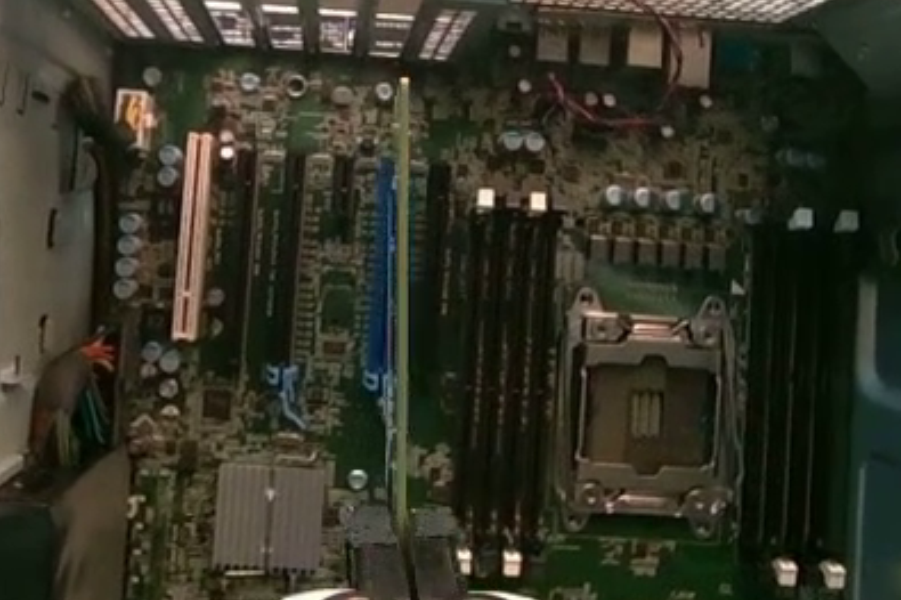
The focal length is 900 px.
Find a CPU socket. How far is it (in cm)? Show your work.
Position in the image: (651, 441)
Edge pixels: (643, 513), (654, 317)
Apparent size = √((654 − 643)² + (513 − 317)²) = 196 px
Actual size ≈ 8.3 cm
Depth = focal length × actual size ÷ apparent size = 900 × 8.3 ÷ 196 = 38.1 cm
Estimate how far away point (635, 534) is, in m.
0.381
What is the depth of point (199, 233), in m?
0.370
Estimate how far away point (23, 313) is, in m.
0.302
